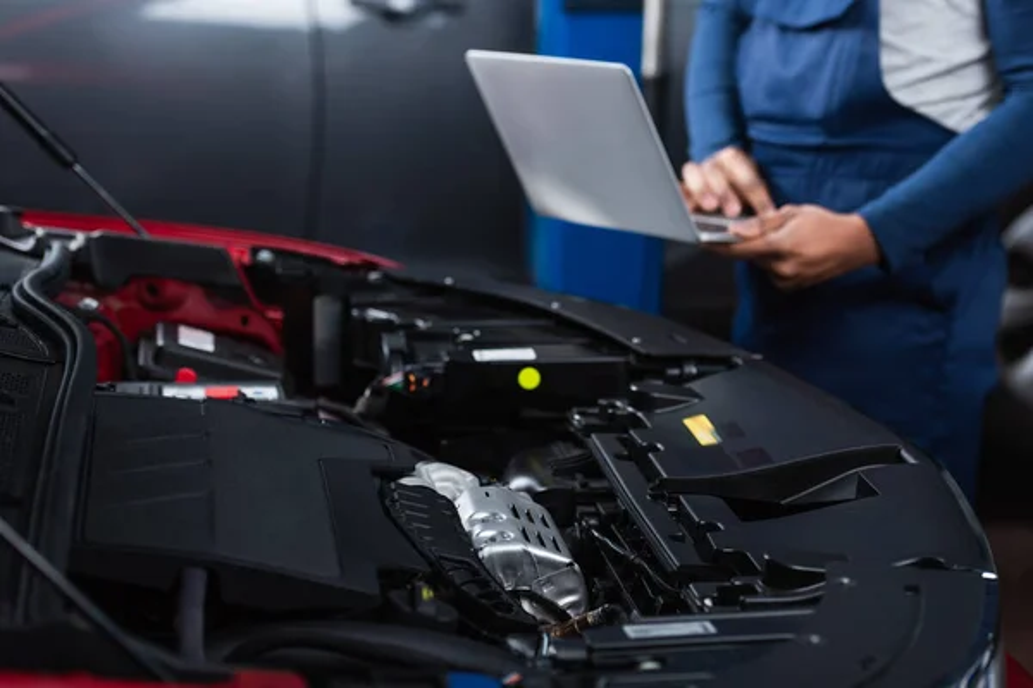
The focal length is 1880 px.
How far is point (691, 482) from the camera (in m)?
2.01
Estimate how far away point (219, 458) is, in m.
1.87
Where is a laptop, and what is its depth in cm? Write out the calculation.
Location: (587, 147)
Edge pixels: (470, 50), (736, 239)
Span in pixels = sqrt((736 - 470)^2 + (239 - 50)^2) = 326 px
True span ≈ 42.3 cm
Depth = focal length * true span / span in pixels = 1880 * 42.3 / 326 = 243.9 cm
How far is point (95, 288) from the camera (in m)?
2.57
